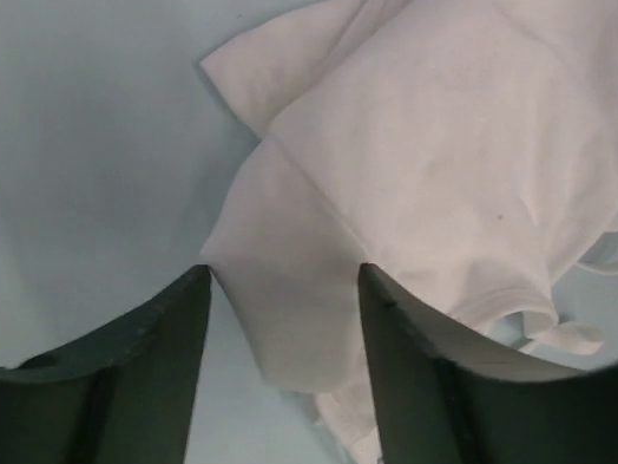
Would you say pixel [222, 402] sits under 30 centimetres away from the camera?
yes
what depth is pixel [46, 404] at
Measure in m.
Somewhere near 0.049 metres.
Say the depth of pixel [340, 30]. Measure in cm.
Somewhere near 17.2 centimetres.
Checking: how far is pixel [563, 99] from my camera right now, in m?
0.180 metres from the camera.
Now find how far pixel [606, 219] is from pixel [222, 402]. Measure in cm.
My estimate is 17.5 centimetres.
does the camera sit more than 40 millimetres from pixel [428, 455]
yes
